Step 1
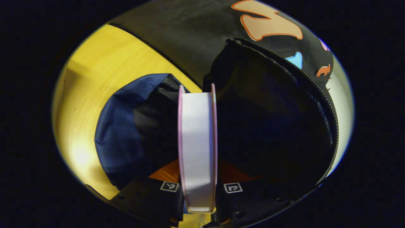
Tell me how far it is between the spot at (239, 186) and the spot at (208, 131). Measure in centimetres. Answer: ~7.0 cm
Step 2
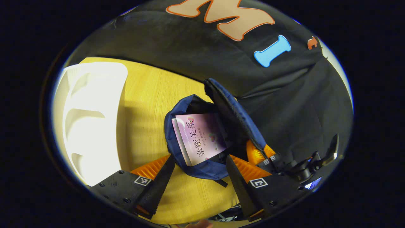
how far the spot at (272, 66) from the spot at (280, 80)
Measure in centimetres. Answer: ~9.1 cm
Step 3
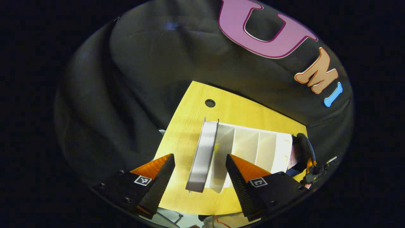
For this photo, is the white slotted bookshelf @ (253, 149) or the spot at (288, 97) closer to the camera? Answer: The white slotted bookshelf @ (253, 149)
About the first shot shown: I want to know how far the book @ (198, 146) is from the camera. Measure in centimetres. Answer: ~10.2 cm
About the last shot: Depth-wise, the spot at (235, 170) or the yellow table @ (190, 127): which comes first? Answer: The spot at (235, 170)
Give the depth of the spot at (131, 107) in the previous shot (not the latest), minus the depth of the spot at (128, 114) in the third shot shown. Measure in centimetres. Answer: -19.1 cm
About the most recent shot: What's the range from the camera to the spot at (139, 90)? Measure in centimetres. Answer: ~45.9 cm
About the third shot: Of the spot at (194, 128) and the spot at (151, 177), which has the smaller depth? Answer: The spot at (151, 177)
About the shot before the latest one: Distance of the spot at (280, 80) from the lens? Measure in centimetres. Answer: ~32.6 cm
